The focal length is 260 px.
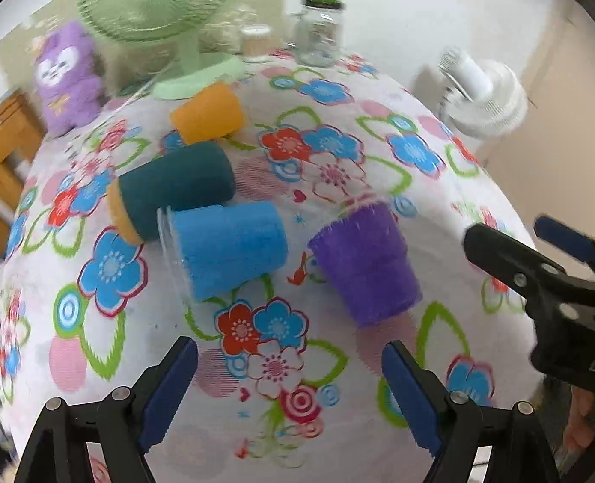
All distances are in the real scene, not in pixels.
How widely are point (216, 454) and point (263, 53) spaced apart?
1.959 ft

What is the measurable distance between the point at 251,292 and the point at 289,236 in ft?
0.197

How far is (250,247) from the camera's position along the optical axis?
16.8cm

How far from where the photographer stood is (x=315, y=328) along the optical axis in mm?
193

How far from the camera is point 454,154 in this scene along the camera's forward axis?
324mm

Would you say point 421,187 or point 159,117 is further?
point 159,117

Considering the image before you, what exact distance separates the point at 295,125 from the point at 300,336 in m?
0.252

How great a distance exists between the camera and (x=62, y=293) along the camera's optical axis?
18.5 centimetres

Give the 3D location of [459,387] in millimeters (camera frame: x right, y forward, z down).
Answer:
(144, 171, 122)

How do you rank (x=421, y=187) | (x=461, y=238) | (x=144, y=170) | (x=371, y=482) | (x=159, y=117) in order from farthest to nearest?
(x=159, y=117) > (x=421, y=187) > (x=461, y=238) > (x=144, y=170) > (x=371, y=482)

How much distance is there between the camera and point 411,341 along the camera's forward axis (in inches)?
7.54

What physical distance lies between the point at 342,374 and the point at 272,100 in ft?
1.166

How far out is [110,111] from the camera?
1.131 feet

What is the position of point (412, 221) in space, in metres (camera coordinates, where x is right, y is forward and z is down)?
(0.117, 0.250, -0.022)

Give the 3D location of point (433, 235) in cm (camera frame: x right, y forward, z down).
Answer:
(13.9, 24.5, -0.9)

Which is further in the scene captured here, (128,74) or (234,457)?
(128,74)

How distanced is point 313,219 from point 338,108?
0.207 meters

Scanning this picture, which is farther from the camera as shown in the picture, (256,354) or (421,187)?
(421,187)

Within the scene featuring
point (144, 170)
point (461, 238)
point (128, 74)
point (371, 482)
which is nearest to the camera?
point (371, 482)

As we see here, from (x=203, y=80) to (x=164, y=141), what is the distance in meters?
0.148

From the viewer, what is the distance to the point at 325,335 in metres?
0.191

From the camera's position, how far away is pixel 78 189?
0.253 m

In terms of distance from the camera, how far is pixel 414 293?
0.160 metres
